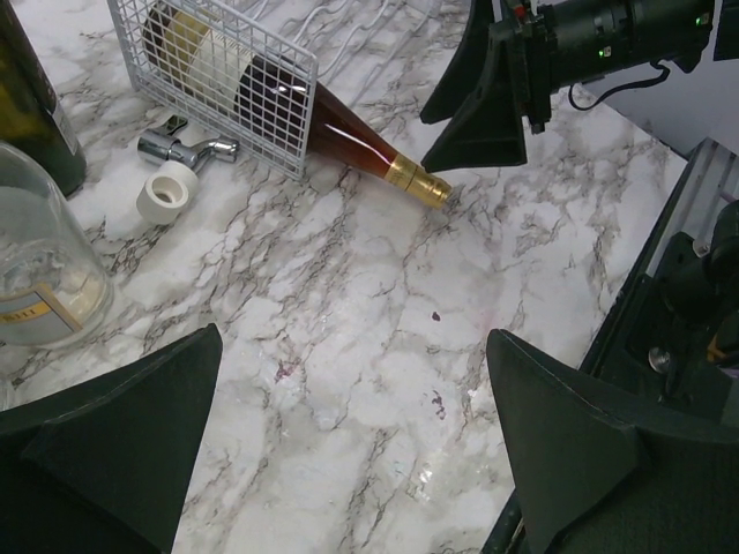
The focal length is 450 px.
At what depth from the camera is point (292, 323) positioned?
39.5 cm

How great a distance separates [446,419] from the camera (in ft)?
1.275

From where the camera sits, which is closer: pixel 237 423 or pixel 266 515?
pixel 266 515

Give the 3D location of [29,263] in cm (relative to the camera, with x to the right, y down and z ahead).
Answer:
(-19.6, -1.1, 25.5)

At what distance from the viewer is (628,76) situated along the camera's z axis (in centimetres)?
65.0

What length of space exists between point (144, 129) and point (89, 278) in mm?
202

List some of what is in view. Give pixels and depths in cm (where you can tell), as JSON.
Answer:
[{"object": "rack", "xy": [231, 58], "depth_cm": 40.9}, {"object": "clear bottle", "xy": [35, 266]}, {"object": "metal stopper", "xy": [183, 150], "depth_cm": 41.9}, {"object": "white cap", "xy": [163, 191], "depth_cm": 37.7}]

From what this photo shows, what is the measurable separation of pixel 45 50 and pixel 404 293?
1.474 ft

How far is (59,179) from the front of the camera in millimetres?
376

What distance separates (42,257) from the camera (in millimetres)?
261

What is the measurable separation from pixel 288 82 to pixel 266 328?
0.208 metres

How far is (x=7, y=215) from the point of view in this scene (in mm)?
237

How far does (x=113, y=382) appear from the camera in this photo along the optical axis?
9.7 cm

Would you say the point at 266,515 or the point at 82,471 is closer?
the point at 82,471

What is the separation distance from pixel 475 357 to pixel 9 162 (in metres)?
0.367

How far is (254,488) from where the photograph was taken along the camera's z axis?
13.10 inches

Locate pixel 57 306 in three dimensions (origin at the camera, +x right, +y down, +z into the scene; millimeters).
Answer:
(-206, 15, 291)
